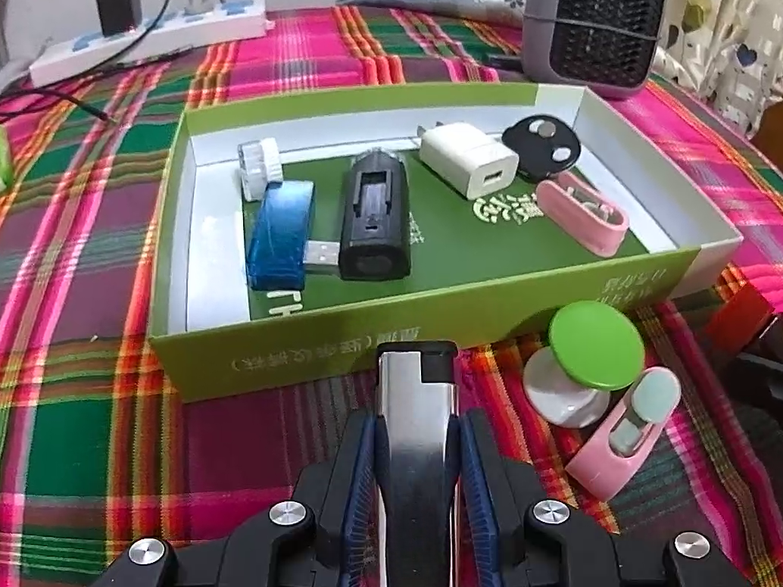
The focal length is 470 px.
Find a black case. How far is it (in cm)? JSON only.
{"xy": [373, 217], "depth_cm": 17.5}
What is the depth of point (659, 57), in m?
0.489
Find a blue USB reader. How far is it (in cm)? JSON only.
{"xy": [282, 236], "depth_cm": 17.1}
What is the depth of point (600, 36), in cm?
29.1
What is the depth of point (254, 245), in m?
0.167
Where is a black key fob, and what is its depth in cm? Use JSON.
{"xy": [539, 141], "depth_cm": 23.7}
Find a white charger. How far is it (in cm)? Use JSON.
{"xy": [469, 160], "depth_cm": 20.9}
